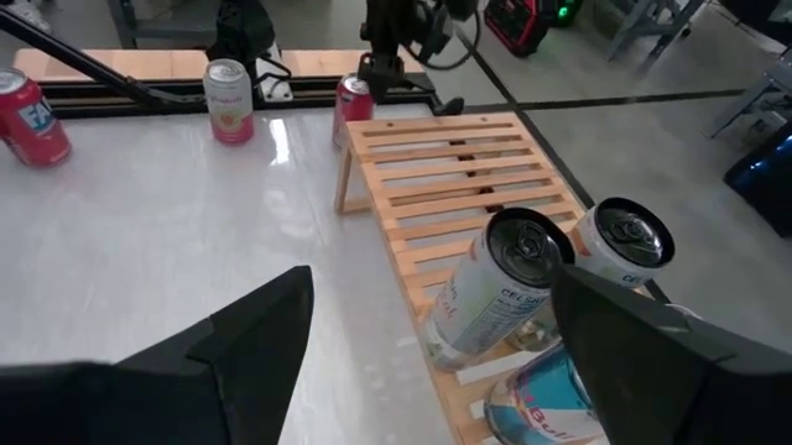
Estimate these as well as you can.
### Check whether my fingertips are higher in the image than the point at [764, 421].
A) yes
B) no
A) yes

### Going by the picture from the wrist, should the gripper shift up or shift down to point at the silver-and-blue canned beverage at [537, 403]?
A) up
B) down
B) down

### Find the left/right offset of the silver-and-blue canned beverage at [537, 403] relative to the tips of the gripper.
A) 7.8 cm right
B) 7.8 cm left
A) 7.8 cm right

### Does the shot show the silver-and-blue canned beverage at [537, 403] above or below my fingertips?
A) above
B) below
B) below

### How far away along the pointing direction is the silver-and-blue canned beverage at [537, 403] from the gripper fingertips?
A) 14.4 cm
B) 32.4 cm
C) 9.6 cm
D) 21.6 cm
C) 9.6 cm

